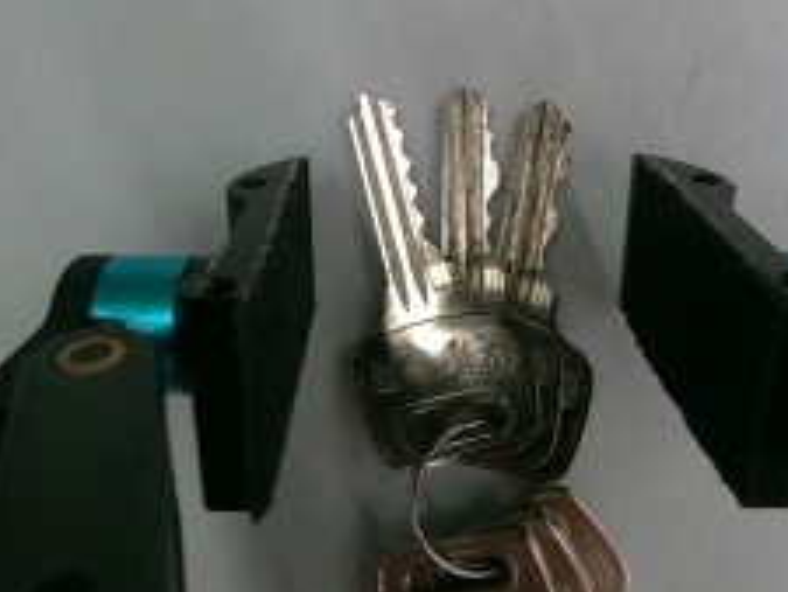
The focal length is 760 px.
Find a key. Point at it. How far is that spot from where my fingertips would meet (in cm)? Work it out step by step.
Where the fingertips would meet: pixel (451, 232), depth: about 11.2 cm
Key: pixel (530, 225), depth: about 10.8 cm
Forward = object depth - fingertip depth = 10.8 - 11.2 = -0.4 cm
Right of the fingertips: about 1.1 cm
Down from the fingertips: about -0.1 cm
Distance = sqrt(forward^2 + right^2 + down^2) = sqrt((-0.4)^2 + 1.1^2 + (-0.1)^2) = 1.2 cm
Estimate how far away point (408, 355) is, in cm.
10.4
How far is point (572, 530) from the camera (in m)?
0.104
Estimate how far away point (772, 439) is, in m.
0.068
